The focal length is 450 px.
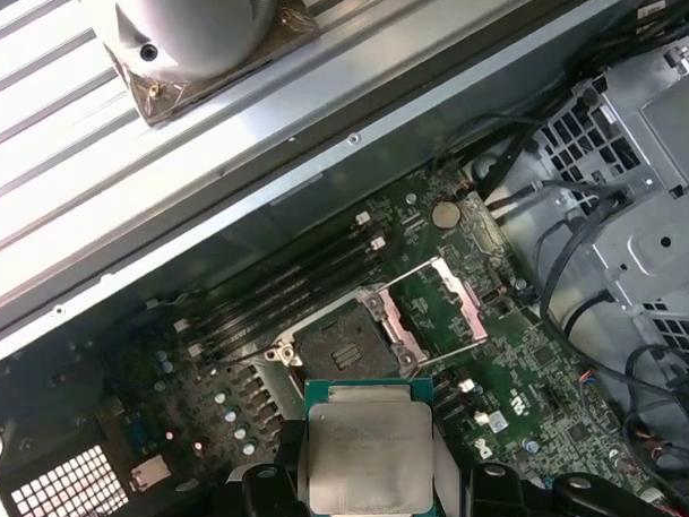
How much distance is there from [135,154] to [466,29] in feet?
0.940

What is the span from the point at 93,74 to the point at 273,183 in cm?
29.0

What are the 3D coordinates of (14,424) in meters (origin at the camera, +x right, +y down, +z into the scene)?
(-0.153, 0.077, 0.204)

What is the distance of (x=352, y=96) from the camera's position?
361 mm

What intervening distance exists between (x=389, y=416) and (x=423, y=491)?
0.028 m

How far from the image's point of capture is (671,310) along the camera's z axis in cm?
29.9

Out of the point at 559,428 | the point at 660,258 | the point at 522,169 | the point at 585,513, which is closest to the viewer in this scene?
the point at 585,513

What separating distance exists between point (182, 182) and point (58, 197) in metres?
0.104

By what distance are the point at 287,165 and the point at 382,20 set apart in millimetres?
249

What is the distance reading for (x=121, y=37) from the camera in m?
0.324

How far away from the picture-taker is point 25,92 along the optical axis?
0.372 meters

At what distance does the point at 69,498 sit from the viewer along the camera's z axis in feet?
0.786

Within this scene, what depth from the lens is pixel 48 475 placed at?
0.235 meters

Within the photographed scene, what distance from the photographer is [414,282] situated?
0.326 m

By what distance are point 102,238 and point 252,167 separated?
0.236 meters

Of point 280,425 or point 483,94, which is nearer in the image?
point 483,94

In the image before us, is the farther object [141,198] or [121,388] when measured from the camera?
[141,198]

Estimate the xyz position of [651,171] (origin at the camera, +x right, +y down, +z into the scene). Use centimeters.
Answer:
(17.3, -4.9, 25.1)

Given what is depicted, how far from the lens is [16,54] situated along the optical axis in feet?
1.231

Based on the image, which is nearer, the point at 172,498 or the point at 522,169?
the point at 172,498

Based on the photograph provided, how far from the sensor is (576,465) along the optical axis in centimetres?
31.2

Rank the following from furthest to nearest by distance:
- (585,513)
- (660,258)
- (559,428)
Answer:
(559,428), (660,258), (585,513)

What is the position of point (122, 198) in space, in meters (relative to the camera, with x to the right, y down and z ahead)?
(-0.179, -0.048, 0.361)
